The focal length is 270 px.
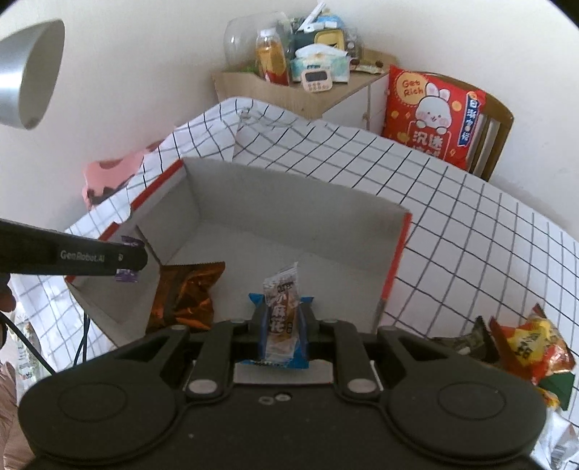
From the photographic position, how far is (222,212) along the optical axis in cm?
35.0

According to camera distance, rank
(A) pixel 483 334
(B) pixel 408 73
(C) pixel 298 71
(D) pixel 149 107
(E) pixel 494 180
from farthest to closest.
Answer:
(E) pixel 494 180 > (B) pixel 408 73 > (C) pixel 298 71 > (D) pixel 149 107 > (A) pixel 483 334

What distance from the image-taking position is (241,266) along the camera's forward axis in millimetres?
325

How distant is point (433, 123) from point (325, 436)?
0.964 metres

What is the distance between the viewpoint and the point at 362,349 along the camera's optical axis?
74 millimetres

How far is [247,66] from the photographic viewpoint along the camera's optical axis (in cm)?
58.4

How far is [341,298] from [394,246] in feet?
0.264

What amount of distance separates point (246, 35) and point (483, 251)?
0.698 m

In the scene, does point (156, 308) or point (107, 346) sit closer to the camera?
point (156, 308)

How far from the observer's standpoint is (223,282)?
12.34 inches

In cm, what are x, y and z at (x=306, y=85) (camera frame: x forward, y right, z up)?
(57.4, 5.5, 40.2)

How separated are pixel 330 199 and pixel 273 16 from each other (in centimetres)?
66.8

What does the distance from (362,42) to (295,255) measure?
0.948 m

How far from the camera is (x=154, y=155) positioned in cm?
48.3

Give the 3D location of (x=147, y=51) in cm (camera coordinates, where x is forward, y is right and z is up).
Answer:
(44.9, -32.5, 46.8)

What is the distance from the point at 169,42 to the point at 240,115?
0.304 meters

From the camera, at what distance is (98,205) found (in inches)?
16.71

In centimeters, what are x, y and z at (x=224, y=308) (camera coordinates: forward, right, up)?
(29.0, -6.7, -6.8)

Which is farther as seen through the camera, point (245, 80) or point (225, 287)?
point (245, 80)

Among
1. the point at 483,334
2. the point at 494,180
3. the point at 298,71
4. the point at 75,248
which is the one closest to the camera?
the point at 75,248

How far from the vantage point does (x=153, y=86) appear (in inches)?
20.34

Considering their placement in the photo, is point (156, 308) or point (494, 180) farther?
point (494, 180)

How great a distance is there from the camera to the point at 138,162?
1.737 feet
